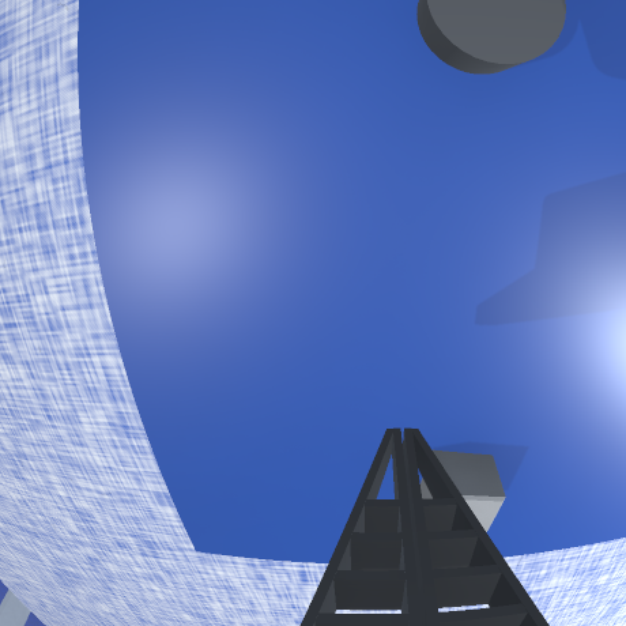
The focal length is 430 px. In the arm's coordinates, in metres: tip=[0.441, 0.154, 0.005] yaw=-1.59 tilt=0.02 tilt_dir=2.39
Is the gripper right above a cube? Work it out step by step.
Cube: at (472, 482)
Where the gripper would land: (393, 338)
Offset right in the picture ≈ 0.036 m
Offset up in the picture ≈ -0.057 m
Picture right, in the arm's axes = (cos(yaw), sin(yaw)) = (cos(-1.59), sin(-1.59)) = (-0.019, -1.000)
Picture up, in the arm's axes = (-sin(yaw), cos(yaw)) = (1.000, -0.019)
Move = offset right × picture right + offset up × picture up = 0.036 × (-0.019, -1.000) + (-0.057) × (1.000, -0.019) = (-0.058, -0.035) m
New position = tip + move = (0.441, 0.154) + (-0.058, -0.035) = (0.383, 0.119) m
Distance to move = √((-0.058)² + (-0.035)²) = 0.068 m
Lined up (within 0.02 m)? 0.068 ≥ 0.02, so no
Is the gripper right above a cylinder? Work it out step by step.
Cylinder: at (490, 26)
Where the gripper would land: (393, 338)
Offset right in the picture ≈ 0.023 m
Offset up in the picture ≈ 0.108 m
Picture right, in the arm's axes = (cos(yaw), sin(yaw)) = (cos(-1.59), sin(-1.59)) = (-0.019, -1.000)
Picture up, in the arm's axes = (-sin(yaw), cos(yaw)) = (1.000, -0.019)
Move = offset right × picture right + offset up × picture up = 0.023 × (-0.019, -1.000) + 0.108 × (1.000, -0.019) = (0.108, -0.025) m
New position = tip + move = (0.441, 0.154) + (0.108, -0.025) = (0.549, 0.129) m
Distance to move = √(0.108² + (-0.025)²) = 0.111 m
Lined up (within 0.02 m)? 0.111 ≥ 0.02, so no
